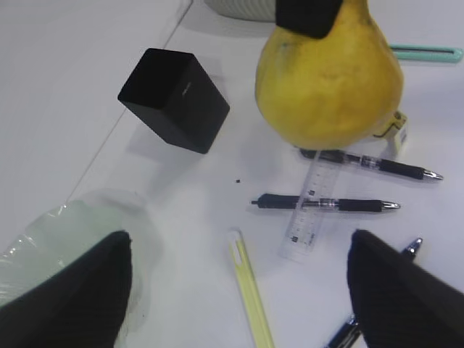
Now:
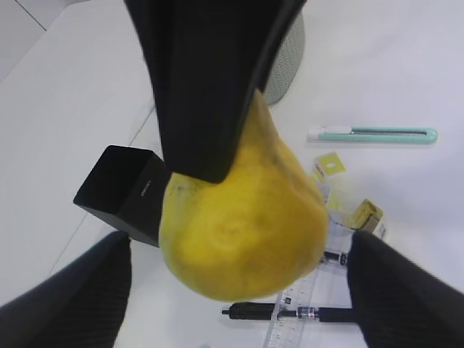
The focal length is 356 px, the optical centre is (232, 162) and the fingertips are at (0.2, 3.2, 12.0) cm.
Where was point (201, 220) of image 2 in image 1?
[304, 68]
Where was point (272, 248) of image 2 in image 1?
[364, 93]
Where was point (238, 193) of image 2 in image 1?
[339, 45]
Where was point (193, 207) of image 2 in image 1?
[298, 59]
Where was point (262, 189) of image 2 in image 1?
[359, 43]
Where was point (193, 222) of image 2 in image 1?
[297, 71]
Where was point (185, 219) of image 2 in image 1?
[290, 69]
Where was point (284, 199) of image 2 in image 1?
[377, 53]
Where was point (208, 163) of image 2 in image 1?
[318, 17]
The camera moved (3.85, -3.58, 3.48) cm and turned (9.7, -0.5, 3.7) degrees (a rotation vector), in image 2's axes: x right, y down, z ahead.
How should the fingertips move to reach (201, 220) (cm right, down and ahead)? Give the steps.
Match in image 1: (304, 68)
Lens distortion: small
Without the rotation = (304, 68) rotated by (-9.7, 0.5, -3.7) degrees = (301, 126)
Shift in x = 301 - 201 = 100 px
Pixels from centre = 301 - 232 = 69 px
Depth = (focal length × move right - pixels from centre × move ahead) / shift = (356 × 3.85 - 69 × 3.48) / 100 = (1370.6 - 240.12) / 100 = 1130.48 / 100 = 11.3 cm
Right of the camera = (x - centre x) × depth / focal length = (201 - 232) × 11.3 / 356 = -1.0 cm
Down from the camera = (y - centre y) × depth / focal length = (220 - 162) × 11.3 / 356 = 1.8 cm
From the fingertips = (right, down, depth) - fingertips = (-1.0, 1.8, 11.3) - (0.2, 3.2, 12.0) = (-1.2, -1.4, -0.7) cm
If I closed now, would that point be between the fingertips? maybe
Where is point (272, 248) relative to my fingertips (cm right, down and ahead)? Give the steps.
Match in image 1: (364, 93)
Lens distortion: small
Without the rotation = (364, 93) rotated by (-9.7, 0.5, -3.7) degrees = (362, 146)
Shift in y = 146 - 248 = -102 px
Pixels from centre = 146 - 162 = -16 px
Depth = (focal length × move down - pixels from centre × move ahead) / shift = (356 × (-3.58) - (-16) × 3.48) / (-102) = (-1274.48 - (-55.68)) / (-102) = -1218.8 / (-102) = 11.9 cm
Right of the camera = (x - centre x) × depth / focal length = (272 - 232) × 11.9 / 356 = 1.3 cm
Down from the camera = (y - centre y) × depth / focal length = (248 - 162) × 11.9 / 356 = 2.9 cm
From the fingertips = (right, down, depth) - fingertips = (1.3, 2.9, 11.9) - (0.2, 3.2, 12.0) = (1.1, -0.3, -0.1) cm
If I closed now, would that point be between the fingertips? yes
